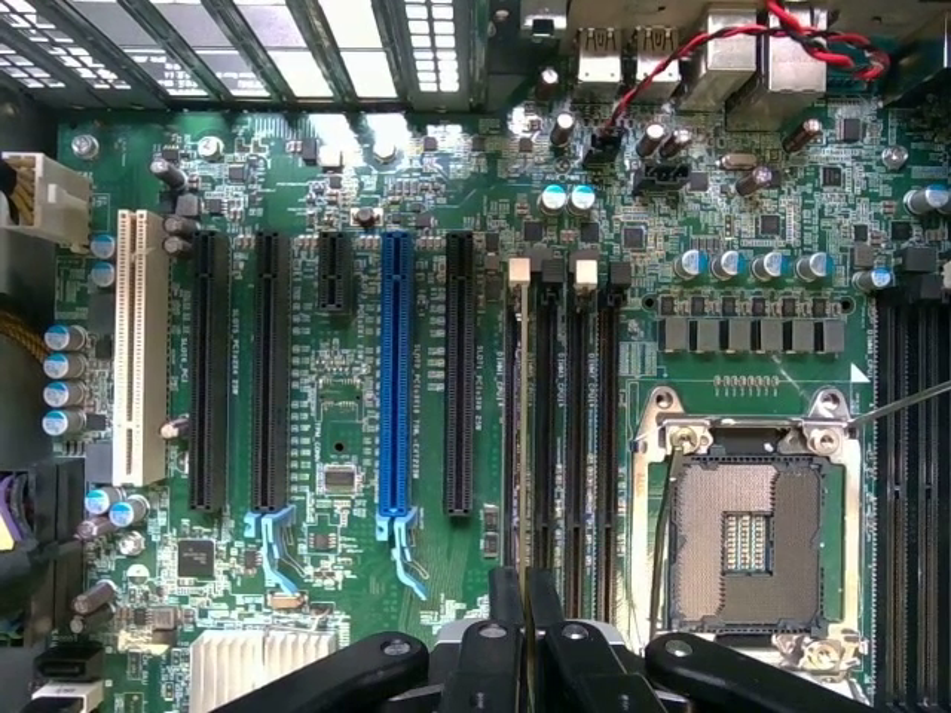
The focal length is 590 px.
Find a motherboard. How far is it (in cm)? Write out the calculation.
Pixel: (378, 360)
Endpoints: (49, 414), (873, 395)
Apparent size = sqrt((873 - 49)**2 + (414 - 395)**2) = 824 px
Physical size ~ 27.1 cm
Distance from the camera = focal length * physical size / apparent size = 590 * 27.1 / 824 = 19.4 cm
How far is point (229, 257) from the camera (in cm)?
19.5
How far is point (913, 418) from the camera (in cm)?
19.3
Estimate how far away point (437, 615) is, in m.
0.194
